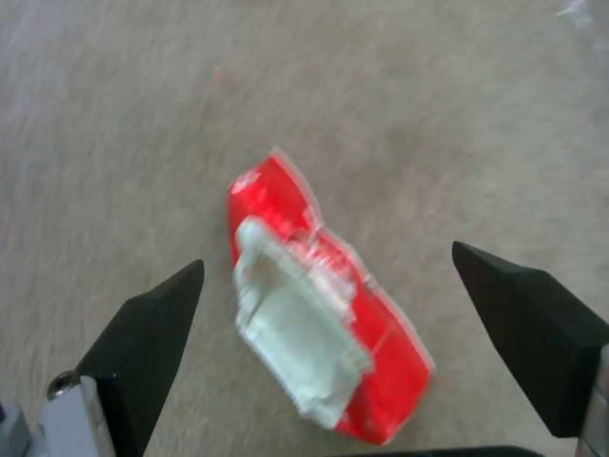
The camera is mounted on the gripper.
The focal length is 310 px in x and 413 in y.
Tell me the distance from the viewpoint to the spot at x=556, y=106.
32.7 cm
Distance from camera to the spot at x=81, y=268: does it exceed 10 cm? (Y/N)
Y
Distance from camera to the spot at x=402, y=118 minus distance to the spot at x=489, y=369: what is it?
6.1 cm
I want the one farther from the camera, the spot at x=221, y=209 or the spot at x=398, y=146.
The spot at x=398, y=146
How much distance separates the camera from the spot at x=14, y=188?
21.5 cm
